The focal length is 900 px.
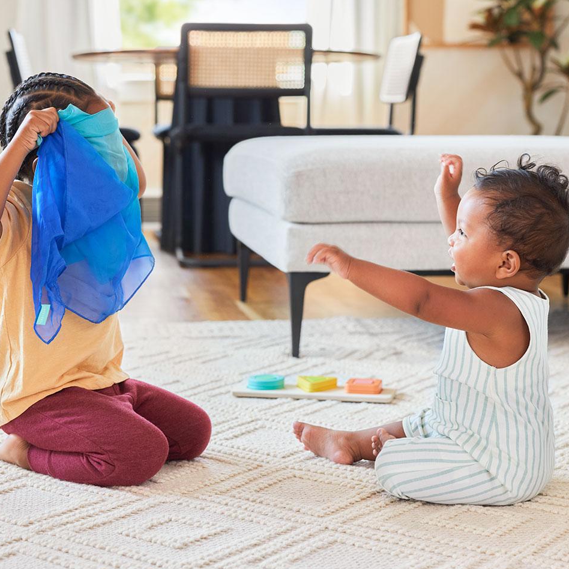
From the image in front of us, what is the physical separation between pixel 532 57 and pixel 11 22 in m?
2.64

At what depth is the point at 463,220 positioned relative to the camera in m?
1.15

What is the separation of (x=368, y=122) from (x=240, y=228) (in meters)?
2.37

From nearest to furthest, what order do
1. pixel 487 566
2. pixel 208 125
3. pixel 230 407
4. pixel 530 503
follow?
pixel 487 566
pixel 530 503
pixel 230 407
pixel 208 125

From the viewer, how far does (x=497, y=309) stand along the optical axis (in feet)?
3.64

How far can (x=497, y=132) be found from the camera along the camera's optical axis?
188 inches

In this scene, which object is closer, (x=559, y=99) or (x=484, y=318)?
(x=484, y=318)

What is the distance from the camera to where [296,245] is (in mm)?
1876

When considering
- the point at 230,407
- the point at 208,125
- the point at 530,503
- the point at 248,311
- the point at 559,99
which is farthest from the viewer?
the point at 559,99

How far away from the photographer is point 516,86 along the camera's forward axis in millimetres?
4762

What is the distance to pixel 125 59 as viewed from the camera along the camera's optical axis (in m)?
3.29

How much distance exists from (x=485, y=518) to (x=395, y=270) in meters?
0.33

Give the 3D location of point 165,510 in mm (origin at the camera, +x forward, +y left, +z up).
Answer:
(1108, 146, -278)

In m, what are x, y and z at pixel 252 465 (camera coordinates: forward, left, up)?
(1.28, 0.05, -0.26)

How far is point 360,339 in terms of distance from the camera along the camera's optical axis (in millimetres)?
2139

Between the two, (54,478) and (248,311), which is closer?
(54,478)

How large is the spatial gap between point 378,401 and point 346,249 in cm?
42

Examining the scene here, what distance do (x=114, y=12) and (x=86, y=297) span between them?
3.39m

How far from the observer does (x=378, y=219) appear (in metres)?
1.92

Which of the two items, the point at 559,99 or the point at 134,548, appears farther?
the point at 559,99

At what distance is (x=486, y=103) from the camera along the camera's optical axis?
15.6ft

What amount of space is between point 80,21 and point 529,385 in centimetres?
360

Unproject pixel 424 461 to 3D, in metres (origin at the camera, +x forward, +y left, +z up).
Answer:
(1.16, -0.18, -0.23)
